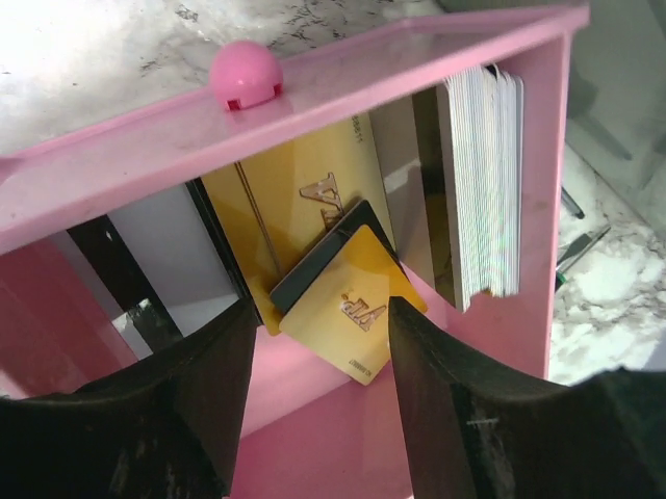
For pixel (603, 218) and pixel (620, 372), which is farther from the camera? Pixel (603, 218)
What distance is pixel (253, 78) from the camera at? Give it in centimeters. 9.9 cm
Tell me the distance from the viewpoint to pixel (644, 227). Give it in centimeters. 29.7 cm
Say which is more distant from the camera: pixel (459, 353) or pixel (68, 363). Pixel (68, 363)
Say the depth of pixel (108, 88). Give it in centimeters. 12.7 cm
